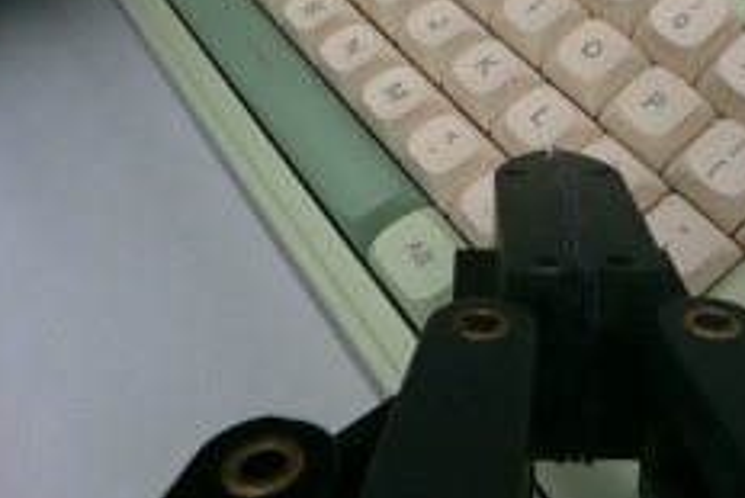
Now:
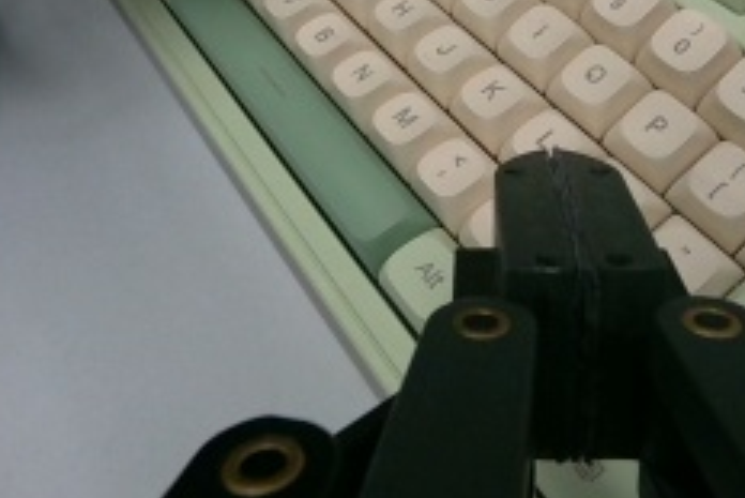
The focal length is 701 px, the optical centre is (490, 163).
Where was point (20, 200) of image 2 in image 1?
[0, 177]
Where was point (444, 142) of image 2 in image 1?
[436, 118]
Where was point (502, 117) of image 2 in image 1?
[496, 92]
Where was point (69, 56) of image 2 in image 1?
[50, 30]
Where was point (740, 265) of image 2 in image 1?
[739, 245]
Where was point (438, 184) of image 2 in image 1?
[429, 161]
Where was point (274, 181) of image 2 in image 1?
[260, 157]
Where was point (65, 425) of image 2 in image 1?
[45, 406]
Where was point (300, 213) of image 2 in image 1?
[286, 190]
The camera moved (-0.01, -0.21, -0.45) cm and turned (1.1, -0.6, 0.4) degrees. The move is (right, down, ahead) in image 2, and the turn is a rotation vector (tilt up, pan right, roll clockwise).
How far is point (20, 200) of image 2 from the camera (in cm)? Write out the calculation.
Match in image 1: (0, 177)
Lens distortion: small
Corrected for the turn = (0, 177) rotated by (-1.1, 0.6, -0.4) degrees = (11, 194)
Shift in x = 11 − 20 = -9 px, too small to triangulate
Estimated depth ≈ 20.9 cm
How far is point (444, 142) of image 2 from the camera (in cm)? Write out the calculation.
Match in image 1: (436, 118)
Lens distortion: small
Corrected for the turn = (436, 118) rotated by (-1.1, 0.6, -0.4) degrees = (443, 132)
Shift in y = 132 − 142 = -10 px
Pixels from centre = 132 − 163 = -31 px
Depth = (focal length × move down − pixels from centre × move ahead) ÷ shift = (701 × (-0.21) − (-31) × (-0.45)) ÷ (-10) = (-147.21 − 13.95) ÷ (-10) = -161.16 ÷ (-10) = 16.1 cm
